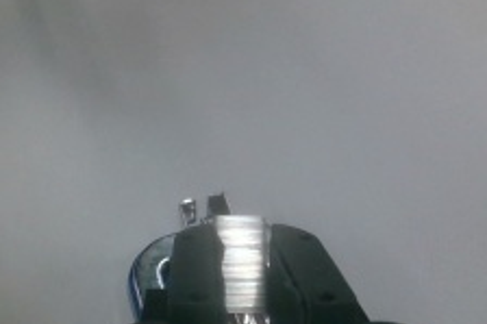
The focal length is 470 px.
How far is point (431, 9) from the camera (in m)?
0.246
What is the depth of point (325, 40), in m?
0.237
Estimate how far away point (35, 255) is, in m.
0.182
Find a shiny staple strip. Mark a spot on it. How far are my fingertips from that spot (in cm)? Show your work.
Where the fingertips would meet: pixel (236, 261), depth ≈ 11.2 cm
Shiny staple strip: pixel (240, 259), depth ≈ 9.6 cm
Ahead = object depth − fingertip depth = 9.6 − 11.2 = -1.6 cm
Right of the fingertips ≈ -0.1 cm
Down from the fingertips ≈ -0.1 cm
Total distance = √(ahead² + right² + down²) = √((-1.6)² + (-0.1)² + (-0.1)²) = 1.6 cm
